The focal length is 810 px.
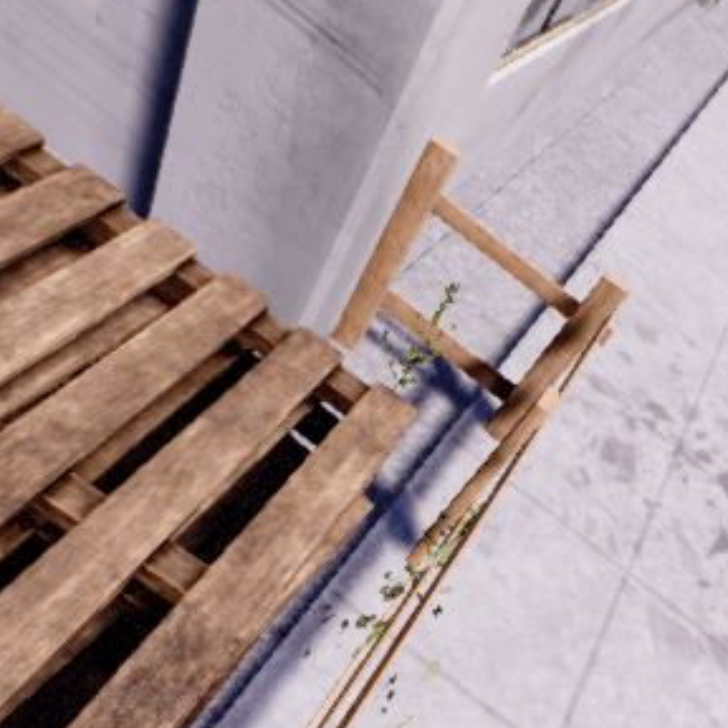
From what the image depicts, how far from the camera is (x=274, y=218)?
3.98 meters

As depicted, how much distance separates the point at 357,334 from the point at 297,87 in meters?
1.46

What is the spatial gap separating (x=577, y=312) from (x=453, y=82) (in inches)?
45.1

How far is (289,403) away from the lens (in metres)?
2.55

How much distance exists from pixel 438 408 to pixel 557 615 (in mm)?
1426

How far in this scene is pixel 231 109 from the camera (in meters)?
3.81

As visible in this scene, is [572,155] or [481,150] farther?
[572,155]

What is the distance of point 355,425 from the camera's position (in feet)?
8.48

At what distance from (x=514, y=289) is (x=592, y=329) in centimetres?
198

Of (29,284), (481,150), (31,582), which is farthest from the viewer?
(481,150)

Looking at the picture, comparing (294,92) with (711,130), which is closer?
(294,92)

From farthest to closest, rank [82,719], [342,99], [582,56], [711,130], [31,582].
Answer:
[711,130], [582,56], [342,99], [31,582], [82,719]

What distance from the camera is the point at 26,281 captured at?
2.74 meters

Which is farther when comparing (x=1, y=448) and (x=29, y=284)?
(x=29, y=284)

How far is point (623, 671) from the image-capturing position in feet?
12.3

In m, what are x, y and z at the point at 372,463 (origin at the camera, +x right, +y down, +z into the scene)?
(0.04, 0.32, 2.51)

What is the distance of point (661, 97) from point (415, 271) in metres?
5.62

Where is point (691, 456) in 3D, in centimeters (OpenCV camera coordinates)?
(219, 62, 511)

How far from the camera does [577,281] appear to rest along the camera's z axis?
594 centimetres

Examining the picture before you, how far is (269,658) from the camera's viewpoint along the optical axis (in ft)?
10.9

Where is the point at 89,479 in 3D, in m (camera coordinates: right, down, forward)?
(-0.74, 0.34, 2.35)

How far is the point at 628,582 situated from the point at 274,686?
2080 mm

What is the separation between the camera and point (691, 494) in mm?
4853
